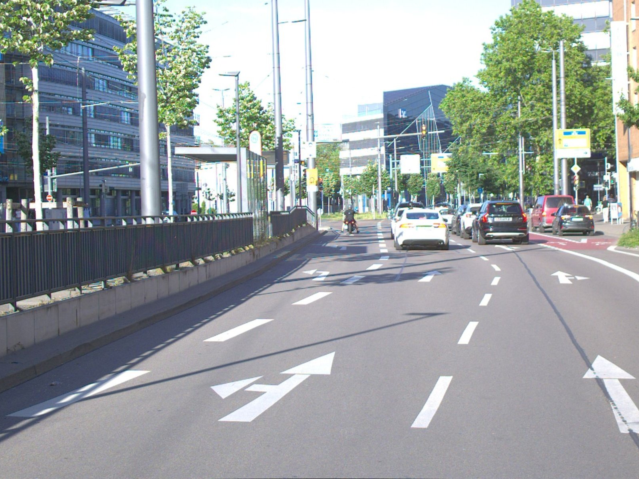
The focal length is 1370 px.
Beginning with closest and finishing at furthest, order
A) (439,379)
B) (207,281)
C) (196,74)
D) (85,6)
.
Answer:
1. (439,379)
2. (85,6)
3. (207,281)
4. (196,74)

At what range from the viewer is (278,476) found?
333 inches

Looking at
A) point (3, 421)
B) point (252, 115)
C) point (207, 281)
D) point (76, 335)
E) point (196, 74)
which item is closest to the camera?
point (3, 421)

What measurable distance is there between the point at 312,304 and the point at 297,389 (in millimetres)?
10490

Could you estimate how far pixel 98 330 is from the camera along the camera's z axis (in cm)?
1710

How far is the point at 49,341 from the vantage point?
1486cm

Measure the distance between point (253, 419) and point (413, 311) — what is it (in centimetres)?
1087

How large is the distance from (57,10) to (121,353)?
492 cm

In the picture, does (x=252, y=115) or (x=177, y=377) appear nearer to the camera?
(x=177, y=377)

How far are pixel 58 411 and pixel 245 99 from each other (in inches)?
1537

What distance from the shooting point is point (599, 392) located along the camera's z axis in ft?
41.0

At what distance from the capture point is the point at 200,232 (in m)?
25.5

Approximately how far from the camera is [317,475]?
844 centimetres

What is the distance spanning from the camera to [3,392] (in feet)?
38.3

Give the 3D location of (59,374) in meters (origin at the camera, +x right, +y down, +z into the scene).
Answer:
(-2.53, 1.31, 13.35)

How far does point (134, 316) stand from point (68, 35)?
3936 millimetres

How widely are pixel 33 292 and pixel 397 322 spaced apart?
20.6 ft

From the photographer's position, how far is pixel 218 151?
37.2 meters

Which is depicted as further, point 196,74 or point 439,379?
point 196,74

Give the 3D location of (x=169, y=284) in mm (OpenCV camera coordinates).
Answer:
(-2371, 711, 21727)

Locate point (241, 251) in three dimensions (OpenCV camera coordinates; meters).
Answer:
(-1.78, 0.28, 31.41)

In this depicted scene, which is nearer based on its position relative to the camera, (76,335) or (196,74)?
(76,335)

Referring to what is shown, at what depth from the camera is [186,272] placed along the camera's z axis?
23.8 metres
